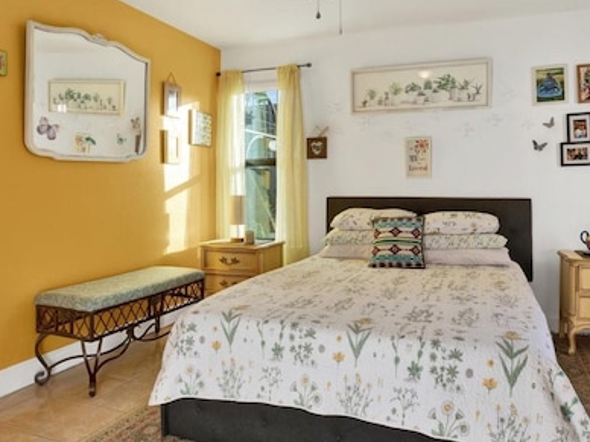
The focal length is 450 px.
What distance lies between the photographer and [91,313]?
268 centimetres

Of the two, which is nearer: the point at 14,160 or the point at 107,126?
the point at 14,160

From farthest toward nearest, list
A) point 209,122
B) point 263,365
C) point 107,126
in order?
point 209,122 > point 107,126 > point 263,365

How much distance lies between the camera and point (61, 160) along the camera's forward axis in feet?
9.70

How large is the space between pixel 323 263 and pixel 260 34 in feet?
7.15

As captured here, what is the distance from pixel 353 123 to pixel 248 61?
4.12 ft

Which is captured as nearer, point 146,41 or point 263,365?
point 263,365

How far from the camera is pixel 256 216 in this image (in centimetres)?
446

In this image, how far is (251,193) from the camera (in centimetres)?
445

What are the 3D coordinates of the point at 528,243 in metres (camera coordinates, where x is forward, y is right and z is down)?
(3.46, 1.83, 0.17)

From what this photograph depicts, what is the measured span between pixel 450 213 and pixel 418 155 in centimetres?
64

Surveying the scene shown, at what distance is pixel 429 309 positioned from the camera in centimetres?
202

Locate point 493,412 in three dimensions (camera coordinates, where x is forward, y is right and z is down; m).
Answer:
(1.56, 0.68, 0.65)

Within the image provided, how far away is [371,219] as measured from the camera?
140 inches

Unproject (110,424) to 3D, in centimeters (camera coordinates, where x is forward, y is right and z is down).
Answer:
(240, -90, 99)

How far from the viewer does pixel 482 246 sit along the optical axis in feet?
10.3

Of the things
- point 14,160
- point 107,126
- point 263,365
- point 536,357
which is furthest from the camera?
point 107,126

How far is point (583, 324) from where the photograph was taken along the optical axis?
2998mm

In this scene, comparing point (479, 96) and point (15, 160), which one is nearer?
point (15, 160)

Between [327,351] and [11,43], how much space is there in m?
2.49

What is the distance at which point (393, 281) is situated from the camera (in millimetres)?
2583

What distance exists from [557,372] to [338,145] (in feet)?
9.30

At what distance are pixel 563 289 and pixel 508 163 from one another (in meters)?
1.03
